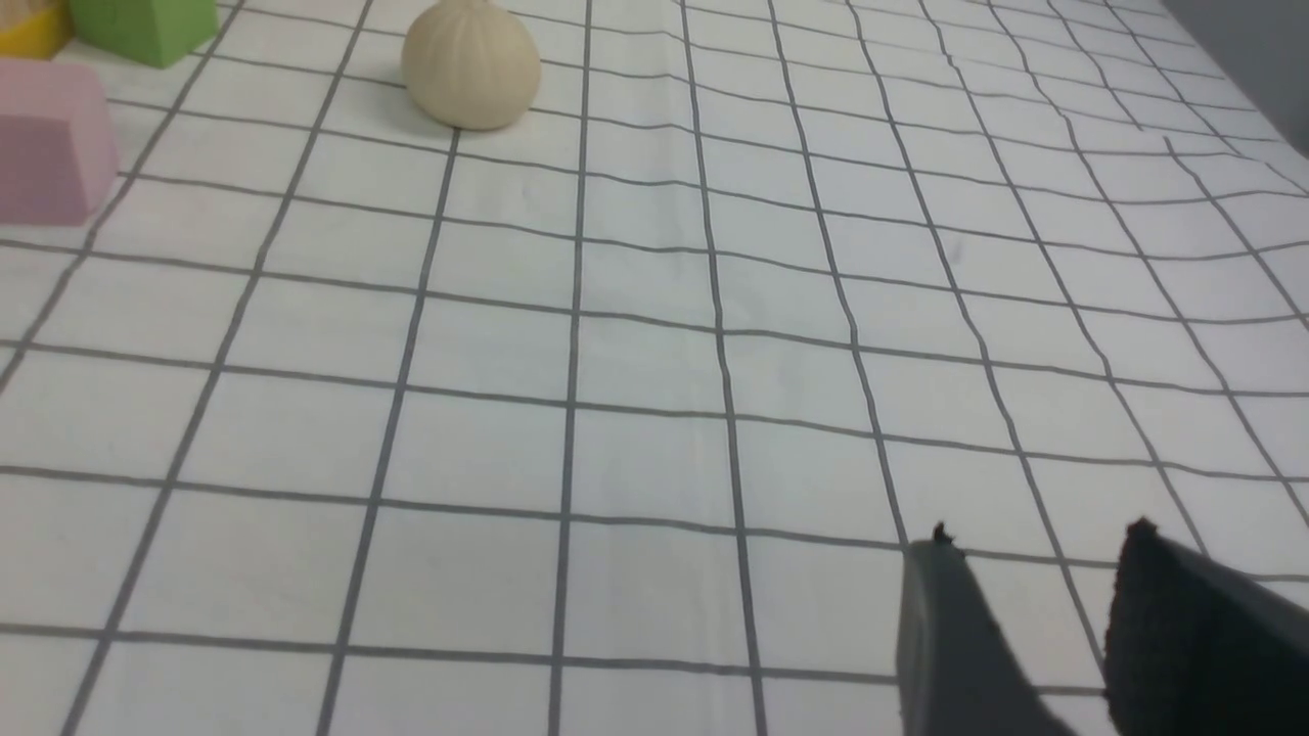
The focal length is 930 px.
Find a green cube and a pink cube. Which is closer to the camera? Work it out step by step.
Green cube: pixel (151, 32), depth ~ 33.8 cm
Pink cube: pixel (56, 131), depth ~ 26.1 cm
Compare the depths: 26.1 < 33.8
Closer: pink cube
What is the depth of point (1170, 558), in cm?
10.4
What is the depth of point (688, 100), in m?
0.408
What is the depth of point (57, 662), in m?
0.196
